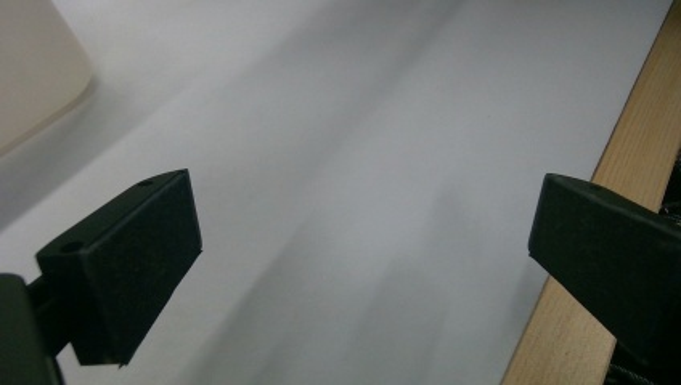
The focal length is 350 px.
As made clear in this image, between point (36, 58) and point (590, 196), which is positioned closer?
point (590, 196)

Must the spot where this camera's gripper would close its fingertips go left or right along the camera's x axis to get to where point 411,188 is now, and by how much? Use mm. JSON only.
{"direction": "right", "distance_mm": 20}

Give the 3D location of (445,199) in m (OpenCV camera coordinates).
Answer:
(0.043, 0.003, 0.142)

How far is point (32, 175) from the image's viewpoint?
0.503 feet

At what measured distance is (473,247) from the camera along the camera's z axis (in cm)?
13.1

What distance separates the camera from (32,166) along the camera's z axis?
156 millimetres

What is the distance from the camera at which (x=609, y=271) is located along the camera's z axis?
7.0cm

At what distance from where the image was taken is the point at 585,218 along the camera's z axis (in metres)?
0.07

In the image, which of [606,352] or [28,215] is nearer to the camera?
[606,352]

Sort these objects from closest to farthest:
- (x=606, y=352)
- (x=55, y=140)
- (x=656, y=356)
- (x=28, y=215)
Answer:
(x=656, y=356) < (x=606, y=352) < (x=28, y=215) < (x=55, y=140)

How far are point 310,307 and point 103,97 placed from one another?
154mm

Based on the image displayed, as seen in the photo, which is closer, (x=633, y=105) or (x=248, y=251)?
(x=248, y=251)

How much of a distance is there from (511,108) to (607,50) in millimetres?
76

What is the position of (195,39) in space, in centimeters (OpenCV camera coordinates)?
(-8.4, -8.9, 20.0)

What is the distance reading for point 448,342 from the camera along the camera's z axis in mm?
114

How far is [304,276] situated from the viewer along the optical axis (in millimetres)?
127

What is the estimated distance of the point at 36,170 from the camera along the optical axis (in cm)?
15.5

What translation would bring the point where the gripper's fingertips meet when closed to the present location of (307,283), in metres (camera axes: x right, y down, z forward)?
(-0.022, 0.031, 0.014)

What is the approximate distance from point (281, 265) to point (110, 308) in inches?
2.78

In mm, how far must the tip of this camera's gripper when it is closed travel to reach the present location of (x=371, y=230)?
27

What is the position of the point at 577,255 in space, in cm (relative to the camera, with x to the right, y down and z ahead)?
(5.3, 1.4, 7.8)

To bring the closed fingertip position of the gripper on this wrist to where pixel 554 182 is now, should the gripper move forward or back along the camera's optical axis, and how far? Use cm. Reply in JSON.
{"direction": "back", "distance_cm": 2.8}

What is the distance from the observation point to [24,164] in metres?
0.16

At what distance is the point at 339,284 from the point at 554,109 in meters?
0.13

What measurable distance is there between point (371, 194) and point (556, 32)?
153 mm

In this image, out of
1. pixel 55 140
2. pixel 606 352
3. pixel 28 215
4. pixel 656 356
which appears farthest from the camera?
pixel 55 140

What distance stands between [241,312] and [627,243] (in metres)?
0.11
